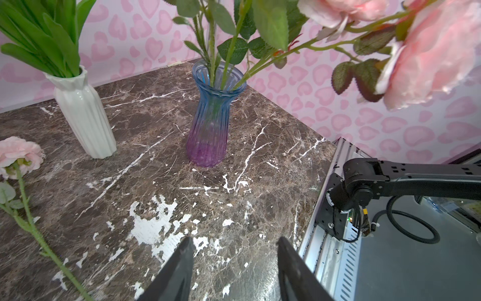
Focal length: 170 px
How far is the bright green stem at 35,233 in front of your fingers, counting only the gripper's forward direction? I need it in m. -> 0.123 m or so.
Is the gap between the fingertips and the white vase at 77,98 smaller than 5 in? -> No.
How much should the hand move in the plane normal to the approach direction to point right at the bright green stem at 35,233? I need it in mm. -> You'd move 323 mm left and 148 mm down.
